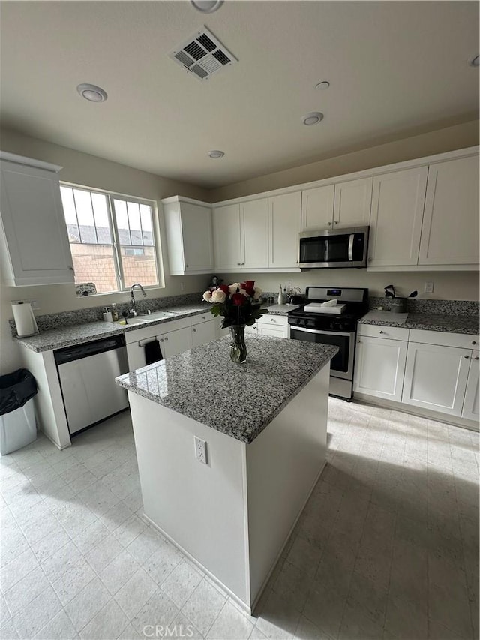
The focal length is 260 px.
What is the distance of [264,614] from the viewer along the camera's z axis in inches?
46.2

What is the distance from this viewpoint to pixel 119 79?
5.46 ft

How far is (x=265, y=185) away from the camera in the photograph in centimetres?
371

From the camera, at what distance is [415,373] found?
2.47m

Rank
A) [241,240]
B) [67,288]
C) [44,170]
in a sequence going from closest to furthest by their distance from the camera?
[44,170]
[67,288]
[241,240]

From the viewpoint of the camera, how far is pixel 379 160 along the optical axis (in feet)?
9.26

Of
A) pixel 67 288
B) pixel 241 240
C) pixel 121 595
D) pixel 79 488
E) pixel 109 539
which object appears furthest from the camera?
pixel 241 240

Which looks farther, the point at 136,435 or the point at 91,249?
the point at 91,249

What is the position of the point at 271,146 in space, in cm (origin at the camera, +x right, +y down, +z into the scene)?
(34, -186, 276)

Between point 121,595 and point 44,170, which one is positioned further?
point 44,170

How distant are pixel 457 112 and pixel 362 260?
138 centimetres

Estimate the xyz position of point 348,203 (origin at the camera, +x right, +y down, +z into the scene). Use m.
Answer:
(1.19, -1.28, 2.82)

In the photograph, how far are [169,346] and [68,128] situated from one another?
7.38ft

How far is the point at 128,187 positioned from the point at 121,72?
1.68m

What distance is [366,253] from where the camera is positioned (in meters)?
2.79

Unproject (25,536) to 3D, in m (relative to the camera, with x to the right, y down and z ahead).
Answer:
(-1.29, 1.30, 1.55)

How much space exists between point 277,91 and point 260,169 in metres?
1.64

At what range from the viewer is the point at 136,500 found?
1753 mm

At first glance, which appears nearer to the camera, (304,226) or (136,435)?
(136,435)

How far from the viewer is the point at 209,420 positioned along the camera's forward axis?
1034 mm

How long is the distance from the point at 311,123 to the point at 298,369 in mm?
2228

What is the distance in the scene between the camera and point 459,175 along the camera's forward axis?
227 centimetres

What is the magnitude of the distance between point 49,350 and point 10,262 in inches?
31.4
